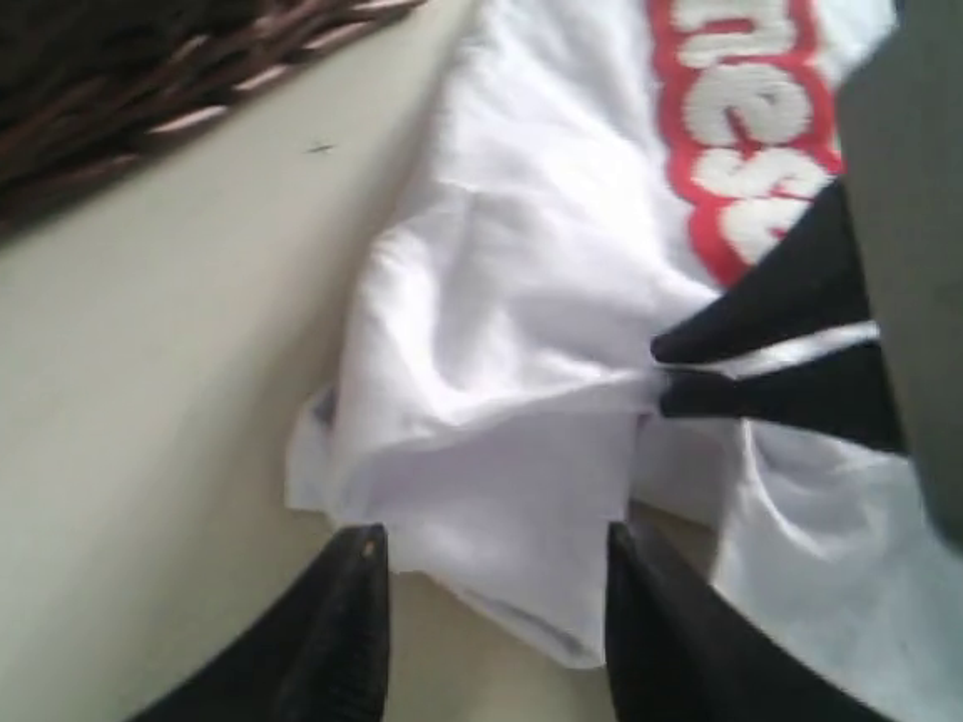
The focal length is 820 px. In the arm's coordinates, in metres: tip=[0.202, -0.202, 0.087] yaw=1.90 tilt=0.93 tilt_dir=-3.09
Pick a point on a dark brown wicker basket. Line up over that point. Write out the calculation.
Dark brown wicker basket: pixel (76, 87)
Where the gripper would land: (351, 691)
Error right in the picture ≈ -0.095 m
Error up in the picture ≈ 0.150 m
Picture right, in the arm's axes = (cos(yaw), sin(yaw)) = (cos(1.90), sin(1.90)) = (-0.323, 0.946)
Picture up, in the arm's axes = (-sin(yaw), cos(yaw)) = (-0.946, -0.323)
Move = error right * picture right + error up * picture up = -0.095 * (-0.323, 0.946) + 0.150 * (-0.946, -0.323) = (-0.111, -0.138) m
Target = tip + move = (0.202, -0.202) + (-0.111, -0.138) = (0.091, -0.340) m
Distance to move = sqrt((-0.111)^2 + (-0.138)^2) = 0.177 m
Lined up to begin with (within 0.02 m)? 0.177 >= 0.02, so no
